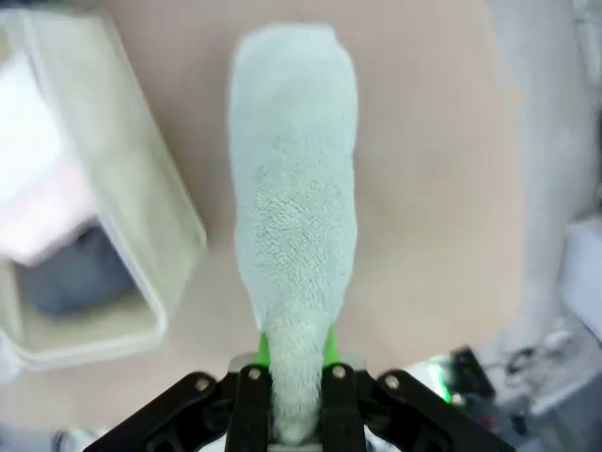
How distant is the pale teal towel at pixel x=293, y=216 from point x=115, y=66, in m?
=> around 0.230 meters
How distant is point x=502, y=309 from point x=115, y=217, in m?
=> around 0.493 meters
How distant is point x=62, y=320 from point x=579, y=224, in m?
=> around 2.058 meters
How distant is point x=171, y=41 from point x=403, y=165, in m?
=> around 0.257 meters
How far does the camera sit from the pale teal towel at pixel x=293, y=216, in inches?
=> around 5.2 inches
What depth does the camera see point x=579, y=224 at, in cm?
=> around 138.6 centimeters
